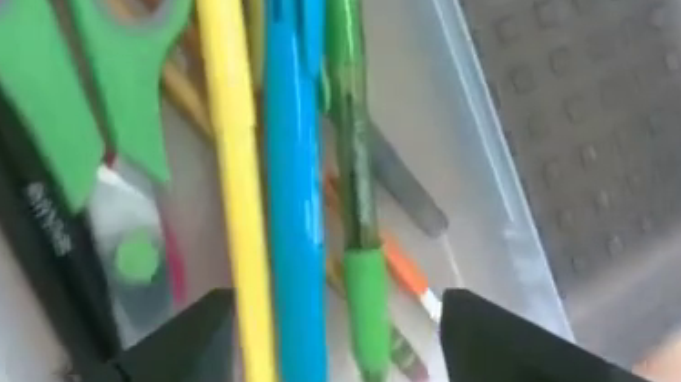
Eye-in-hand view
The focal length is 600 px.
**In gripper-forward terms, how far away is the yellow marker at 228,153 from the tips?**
~4.7 centimetres.

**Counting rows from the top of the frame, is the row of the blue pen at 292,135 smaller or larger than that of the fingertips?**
Smaller.

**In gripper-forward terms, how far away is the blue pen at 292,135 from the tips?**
~5.1 centimetres.

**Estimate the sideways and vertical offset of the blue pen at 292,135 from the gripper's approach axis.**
Left by 0.9 centimetres and up by 2.1 centimetres.

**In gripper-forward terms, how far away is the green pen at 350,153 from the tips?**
~5.7 centimetres.

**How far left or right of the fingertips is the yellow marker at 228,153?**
Left by 2.5 centimetres.

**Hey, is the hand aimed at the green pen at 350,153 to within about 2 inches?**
Yes.

